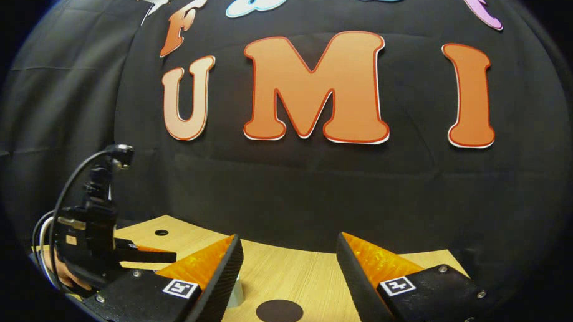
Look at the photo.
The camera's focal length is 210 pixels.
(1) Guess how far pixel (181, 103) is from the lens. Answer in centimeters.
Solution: The camera is 65.6 centimeters from pixel (181, 103).
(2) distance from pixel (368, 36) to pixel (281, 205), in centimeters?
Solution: 56.5 centimeters
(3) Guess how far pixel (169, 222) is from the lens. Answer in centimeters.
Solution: Around 75.6 centimeters.
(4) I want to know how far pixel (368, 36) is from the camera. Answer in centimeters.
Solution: 39.5 centimeters.
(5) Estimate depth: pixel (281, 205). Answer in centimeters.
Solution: 56.1 centimeters or so.
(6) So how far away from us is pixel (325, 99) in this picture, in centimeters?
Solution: Somewhere near 46.2 centimeters.
